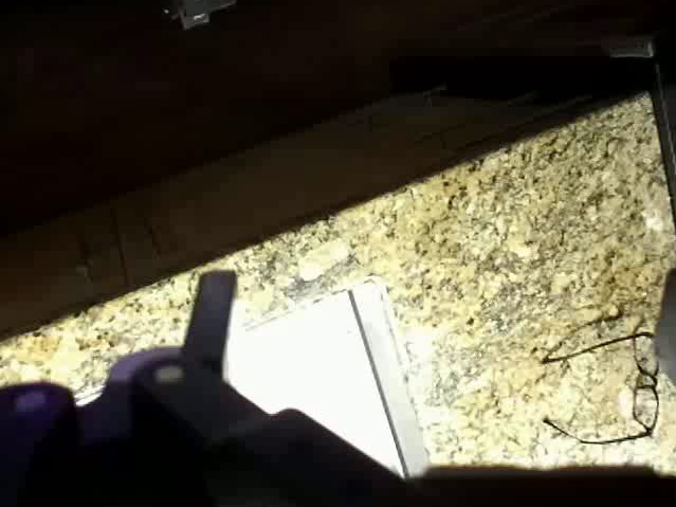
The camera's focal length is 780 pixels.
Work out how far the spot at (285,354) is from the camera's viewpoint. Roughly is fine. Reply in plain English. The depth is 37 inches.
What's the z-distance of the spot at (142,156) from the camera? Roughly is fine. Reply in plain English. Around 58 inches.
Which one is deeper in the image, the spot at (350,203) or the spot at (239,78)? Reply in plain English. Farther: the spot at (239,78)
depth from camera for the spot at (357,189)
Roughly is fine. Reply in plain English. Close to 37 inches.
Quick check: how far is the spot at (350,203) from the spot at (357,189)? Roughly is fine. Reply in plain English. Close to 2 inches.
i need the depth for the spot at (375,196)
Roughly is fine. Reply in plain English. The camera is 35 inches from the spot at (375,196).
